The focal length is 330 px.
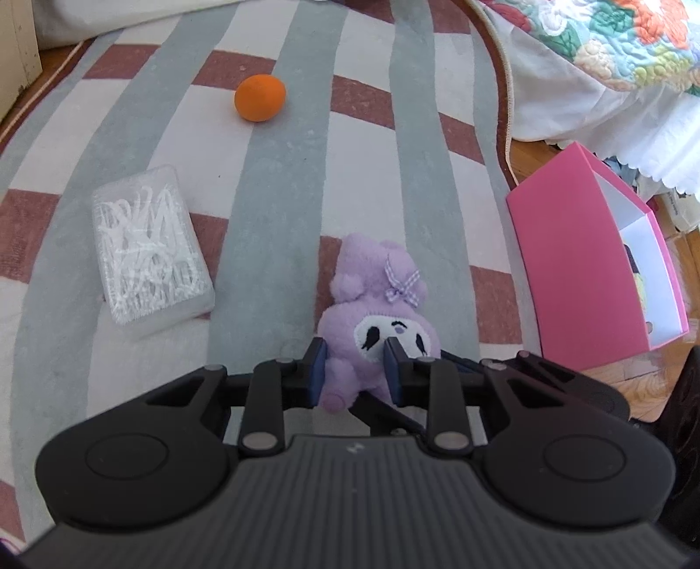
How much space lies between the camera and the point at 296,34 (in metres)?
0.305

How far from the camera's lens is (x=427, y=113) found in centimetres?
34.0

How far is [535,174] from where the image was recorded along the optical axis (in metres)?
0.288

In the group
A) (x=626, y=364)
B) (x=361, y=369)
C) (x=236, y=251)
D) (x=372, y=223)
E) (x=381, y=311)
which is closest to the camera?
(x=361, y=369)

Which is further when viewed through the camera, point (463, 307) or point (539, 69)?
point (539, 69)

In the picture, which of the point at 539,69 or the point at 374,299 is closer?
the point at 374,299

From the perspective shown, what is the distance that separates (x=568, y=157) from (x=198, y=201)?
317mm

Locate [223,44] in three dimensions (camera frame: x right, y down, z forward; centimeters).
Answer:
(-13.9, -24.2, 26.9)

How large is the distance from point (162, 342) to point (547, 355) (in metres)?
0.308

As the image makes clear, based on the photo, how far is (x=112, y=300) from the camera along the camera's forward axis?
13.2cm

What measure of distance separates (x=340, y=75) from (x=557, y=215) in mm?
264

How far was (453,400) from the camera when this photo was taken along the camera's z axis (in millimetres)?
76

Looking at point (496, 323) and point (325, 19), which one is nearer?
point (496, 323)

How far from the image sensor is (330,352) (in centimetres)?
15.9

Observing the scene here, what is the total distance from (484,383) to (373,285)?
99 mm

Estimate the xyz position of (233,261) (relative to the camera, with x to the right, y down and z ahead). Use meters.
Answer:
(-0.075, -0.005, 0.194)

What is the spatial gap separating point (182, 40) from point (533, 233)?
424 mm

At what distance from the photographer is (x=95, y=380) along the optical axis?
13.3 cm

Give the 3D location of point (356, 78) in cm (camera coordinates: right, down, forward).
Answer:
(0.3, -21.1, 31.7)

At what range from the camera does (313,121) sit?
266 millimetres

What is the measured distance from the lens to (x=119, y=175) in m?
0.181

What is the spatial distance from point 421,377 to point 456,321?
0.483 feet

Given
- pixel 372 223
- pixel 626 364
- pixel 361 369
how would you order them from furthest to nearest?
pixel 626 364, pixel 372 223, pixel 361 369
